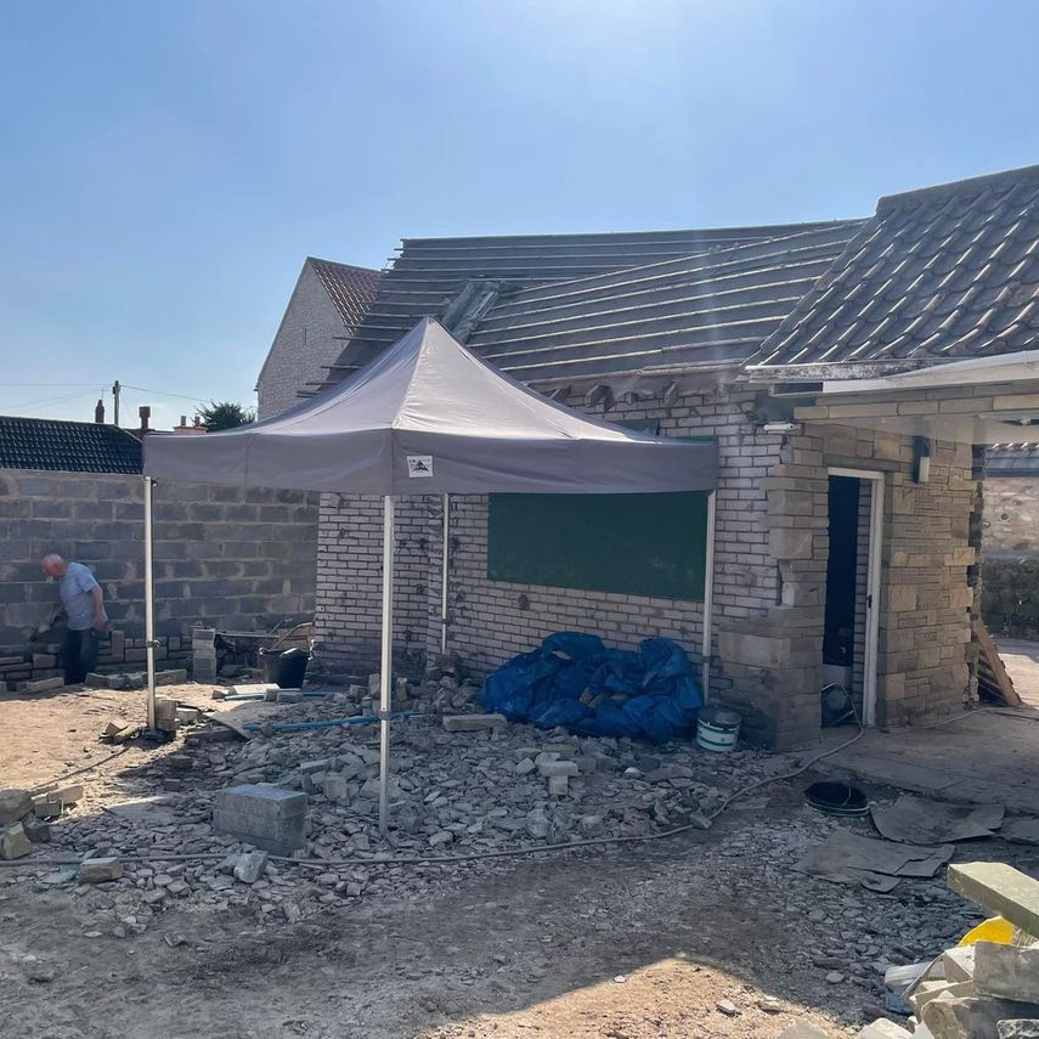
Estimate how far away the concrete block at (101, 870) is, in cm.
469.5
